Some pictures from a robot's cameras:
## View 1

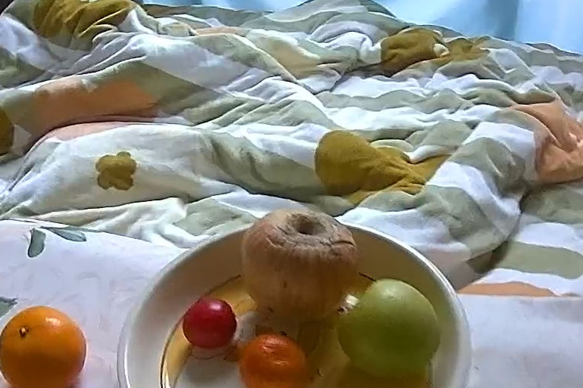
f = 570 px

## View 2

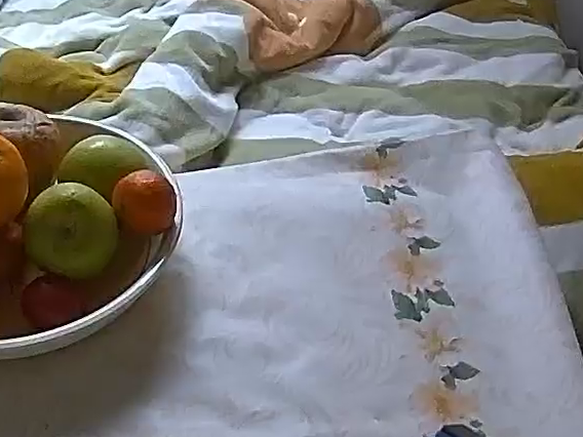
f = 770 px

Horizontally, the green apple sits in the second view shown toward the left.
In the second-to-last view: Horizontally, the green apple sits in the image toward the right.
